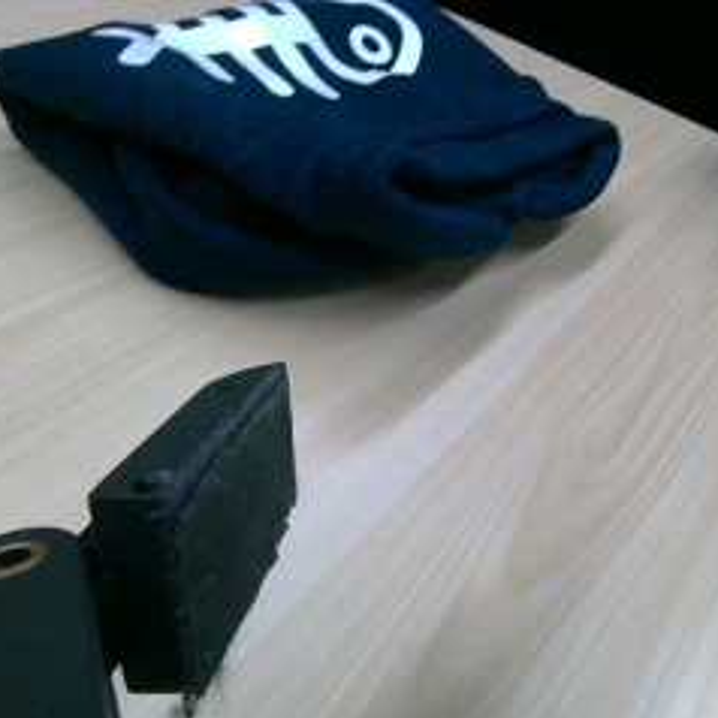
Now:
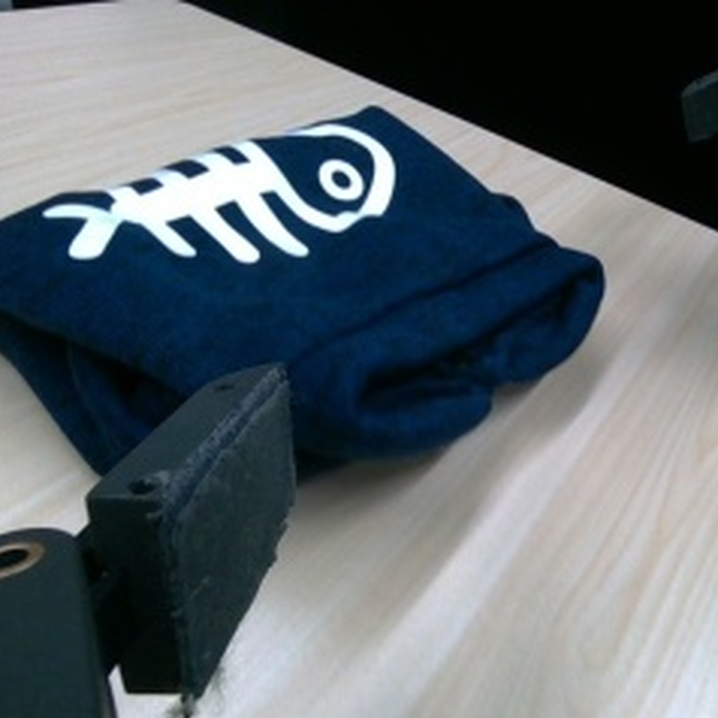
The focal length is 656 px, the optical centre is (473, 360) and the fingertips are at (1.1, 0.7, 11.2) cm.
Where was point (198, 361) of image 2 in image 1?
[242, 143]
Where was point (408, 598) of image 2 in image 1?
[427, 389]
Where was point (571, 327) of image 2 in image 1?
[587, 181]
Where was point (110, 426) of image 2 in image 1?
[155, 210]
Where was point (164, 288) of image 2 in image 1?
[208, 90]
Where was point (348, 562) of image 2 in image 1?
[371, 356]
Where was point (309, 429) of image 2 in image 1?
[342, 201]
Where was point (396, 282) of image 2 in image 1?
[423, 122]
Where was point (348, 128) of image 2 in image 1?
[379, 1]
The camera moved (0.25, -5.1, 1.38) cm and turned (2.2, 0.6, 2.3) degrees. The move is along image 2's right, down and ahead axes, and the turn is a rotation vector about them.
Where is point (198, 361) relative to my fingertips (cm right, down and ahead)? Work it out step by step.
Same point in image 1: (242, 143)
Lens distortion: small
With the camera's turn undone = (242, 143) rotated by (-2.2, -0.6, -2.3) degrees = (229, 179)
Disparity in y = 179 − 361 = -182 px
Pixels from centre = 179 − 360 = -181 px
Depth = (focal length × move down − pixels from centre × move ahead) / disparity = (656 × (-5.1) − (-181) × 1.38) / (-182) = (-3345.6 − (-249.78)) / (-182) = -3095.82 / (-182) = 17.0 cm
Right of the camera = (x − centre x) × depth / focal length = (198 − 473) × 17.0 / 656 = -7.1 cm
Down from the camera = (y − centre y) × depth / focal length = (361 − 360) × 17.0 / 656 = 0.0 cm
Offset = (right, down, depth) − fingertips = (-7.1, 0.0, 17.0) − (1.1, 0.7, 11.2) = (-8.2, -0.7, 5.8) cm
Is that point where the fingertips would close? no
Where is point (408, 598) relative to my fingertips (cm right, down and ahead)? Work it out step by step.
Same point in image 1: (427, 389)
Lens distortion: small
With the camera's turn undone = (427, 389) rotated by (-2.2, -0.6, -2.3) degrees = (422, 416)
Disparity in y = 416 − 598 = -182 px
Pixels from centre = 416 − 360 = 56 px
Depth = (focal length × move down − pixels from centre × move ahead) / disparity = (656 × (-5.1) − 56 × 1.38) / (-182) = (-3345.6 − 77.28) / (-182) = -3422.88 / (-182) = 18.8 cm
Right of the camera = (x − centre x) × depth / focal length = (408 − 473) × 18.8 / 656 = -1.9 cm
Down from the camera = (y − centre y) × depth / focal length = (598 − 360) × 18.8 / 656 = 6.8 cm
Offset = (right, down, depth) − fingertips = (-1.9, 6.8, 18.8) − (1.1, 0.7, 11.2) = (-3.0, 6.1, 7.6) cm
Is that point where the fingertips would close? no
